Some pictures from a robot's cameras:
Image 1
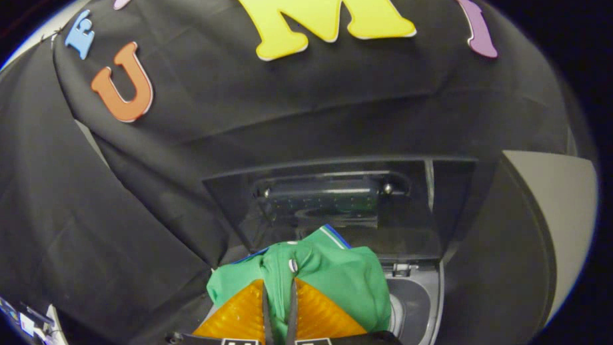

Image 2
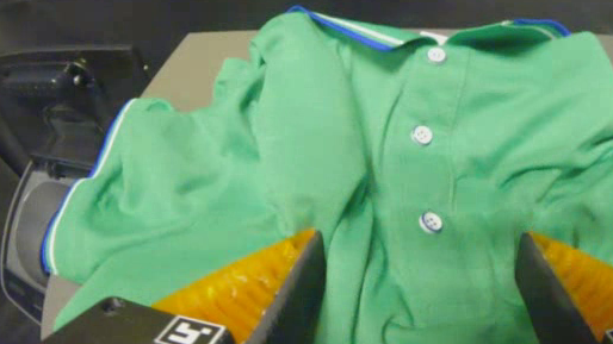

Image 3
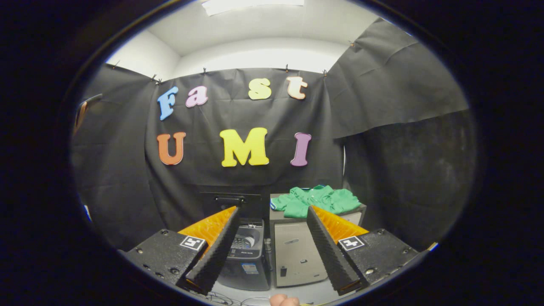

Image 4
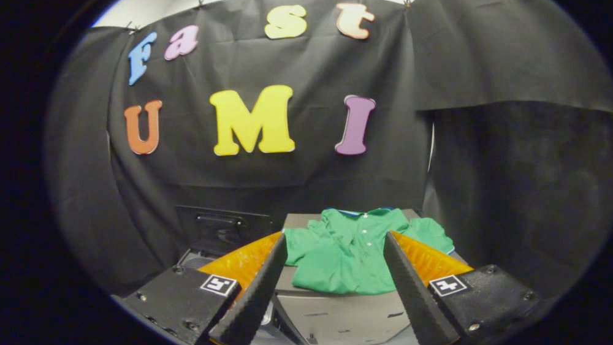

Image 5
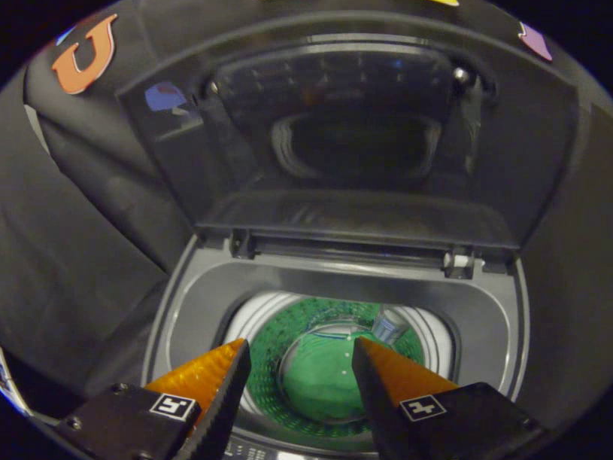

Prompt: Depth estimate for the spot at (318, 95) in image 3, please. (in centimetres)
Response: 80.7 cm

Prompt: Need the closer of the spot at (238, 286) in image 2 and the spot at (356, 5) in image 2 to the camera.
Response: the spot at (238, 286) in image 2

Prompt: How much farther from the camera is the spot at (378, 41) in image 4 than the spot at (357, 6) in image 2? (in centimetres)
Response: 12.7 cm

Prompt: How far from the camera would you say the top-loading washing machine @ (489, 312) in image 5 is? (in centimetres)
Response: 15.4 cm

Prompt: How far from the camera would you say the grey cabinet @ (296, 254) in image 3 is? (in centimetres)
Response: 37.4 cm

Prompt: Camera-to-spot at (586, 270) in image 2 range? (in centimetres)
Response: 9.6 cm

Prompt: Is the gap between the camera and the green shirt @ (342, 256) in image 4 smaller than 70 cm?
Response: yes

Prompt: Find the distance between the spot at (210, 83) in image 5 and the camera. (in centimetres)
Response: 13.9 cm

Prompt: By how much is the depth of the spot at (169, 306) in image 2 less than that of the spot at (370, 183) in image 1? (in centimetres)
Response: 14.4 cm

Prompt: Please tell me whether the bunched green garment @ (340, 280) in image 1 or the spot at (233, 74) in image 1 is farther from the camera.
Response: the spot at (233, 74) in image 1

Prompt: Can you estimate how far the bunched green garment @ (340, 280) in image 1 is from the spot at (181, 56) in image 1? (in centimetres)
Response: 64.1 cm

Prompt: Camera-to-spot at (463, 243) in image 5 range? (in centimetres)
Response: 17.5 cm

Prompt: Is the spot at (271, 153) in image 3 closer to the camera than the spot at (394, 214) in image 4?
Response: no

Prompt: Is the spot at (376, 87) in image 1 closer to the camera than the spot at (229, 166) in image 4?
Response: yes

